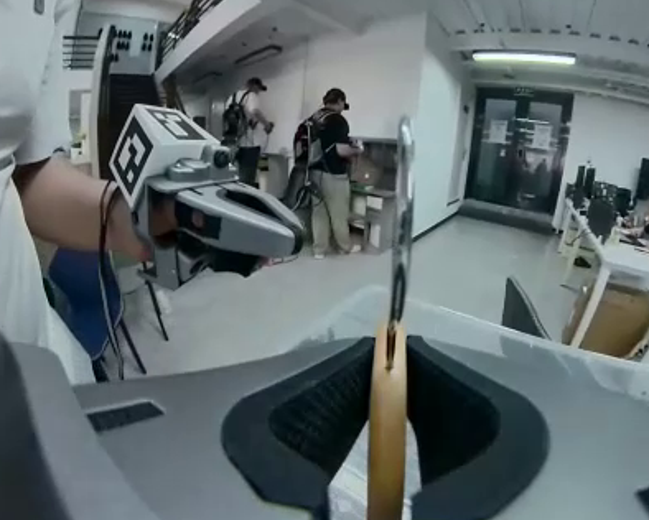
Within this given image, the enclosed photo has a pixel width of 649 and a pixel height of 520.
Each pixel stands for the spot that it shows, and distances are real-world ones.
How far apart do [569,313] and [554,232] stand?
2.588 metres

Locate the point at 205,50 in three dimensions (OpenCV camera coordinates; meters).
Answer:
(-2.046, -2.998, 2.995)

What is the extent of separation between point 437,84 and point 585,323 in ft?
9.809

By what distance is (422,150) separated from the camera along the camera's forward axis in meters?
2.567

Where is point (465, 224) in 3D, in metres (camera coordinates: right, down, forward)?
(2.355, -0.559, 3.691)

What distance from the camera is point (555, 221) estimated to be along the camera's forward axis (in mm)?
3046

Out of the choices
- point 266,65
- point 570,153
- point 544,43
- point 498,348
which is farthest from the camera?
point 266,65

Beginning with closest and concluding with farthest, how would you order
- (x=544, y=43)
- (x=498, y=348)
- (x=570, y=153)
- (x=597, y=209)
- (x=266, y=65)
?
(x=498, y=348), (x=597, y=209), (x=544, y=43), (x=570, y=153), (x=266, y=65)

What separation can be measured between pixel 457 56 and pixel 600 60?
2.073 meters

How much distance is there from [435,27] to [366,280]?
3028 millimetres

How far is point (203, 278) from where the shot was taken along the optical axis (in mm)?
2512

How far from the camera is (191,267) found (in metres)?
0.252

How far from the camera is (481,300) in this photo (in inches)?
76.86

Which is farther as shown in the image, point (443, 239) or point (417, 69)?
point (443, 239)

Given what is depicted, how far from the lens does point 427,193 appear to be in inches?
118.95

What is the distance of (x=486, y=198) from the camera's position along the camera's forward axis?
157.71 inches

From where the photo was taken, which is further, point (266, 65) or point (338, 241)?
point (266, 65)

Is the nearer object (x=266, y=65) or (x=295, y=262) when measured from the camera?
(x=295, y=262)

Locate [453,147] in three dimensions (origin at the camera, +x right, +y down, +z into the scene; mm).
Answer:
(1966, -1766, 3237)

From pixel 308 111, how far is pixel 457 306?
3.311m

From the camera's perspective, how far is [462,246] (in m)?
2.960

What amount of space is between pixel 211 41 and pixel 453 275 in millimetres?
4401

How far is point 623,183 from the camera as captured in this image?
195.7cm
